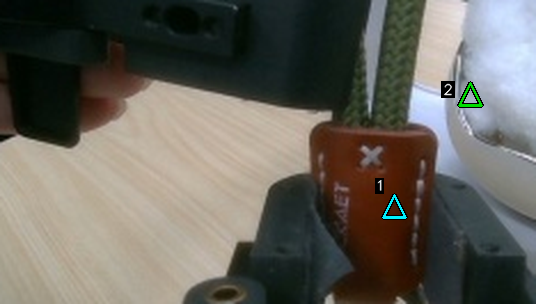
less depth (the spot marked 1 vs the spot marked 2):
the spot marked 1
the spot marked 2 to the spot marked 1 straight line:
17.4 cm
